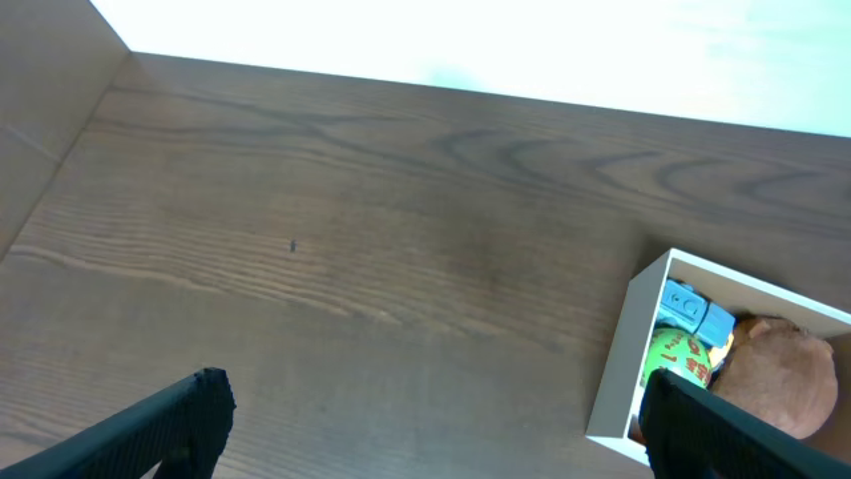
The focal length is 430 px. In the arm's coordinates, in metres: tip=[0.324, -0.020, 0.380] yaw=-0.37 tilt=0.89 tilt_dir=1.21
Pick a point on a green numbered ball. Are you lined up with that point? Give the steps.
Green numbered ball: pixel (678, 353)
Where the gripper would land if it went straight down: (427, 429)
Error right in the image ~ 0.226 m
Error up in the image ~ 0.063 m
Image right, in the arm's axes = (cos(yaw), sin(yaw)) = (cos(-0.37), sin(-0.37)) = (0.932, -0.362)
Image up, in the arm's axes = (-sin(yaw), cos(yaw)) = (0.362, 0.932)
Move = error right * image right + error up * image up = 0.226 * (0.932, -0.362) + 0.063 * (0.362, 0.932) = (0.233, -0.023) m
Goal = tip + move = (0.324, -0.020) + (0.233, -0.023) = (0.557, -0.043) m
Distance to move = sqrt(0.233**2 + (-0.023)**2) = 0.234 m
Lined up (within 0.02 m)? 0.234 >= 0.02, so no
